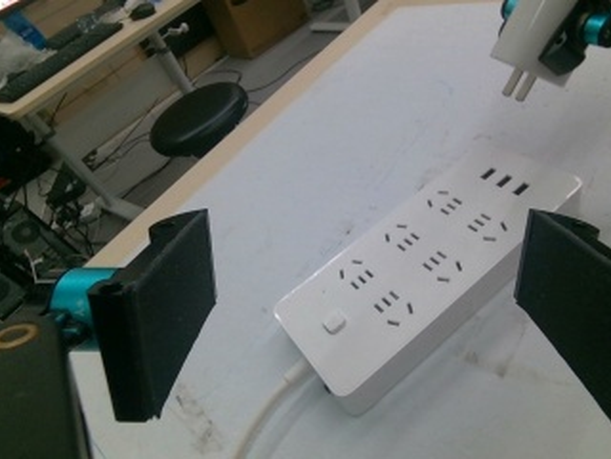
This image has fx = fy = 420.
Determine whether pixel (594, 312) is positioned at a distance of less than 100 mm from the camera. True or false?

True.

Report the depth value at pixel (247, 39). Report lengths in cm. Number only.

252.0

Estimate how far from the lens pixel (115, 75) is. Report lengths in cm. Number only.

174.3

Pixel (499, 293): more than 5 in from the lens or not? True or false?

True.

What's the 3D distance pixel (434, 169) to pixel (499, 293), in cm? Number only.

14.0

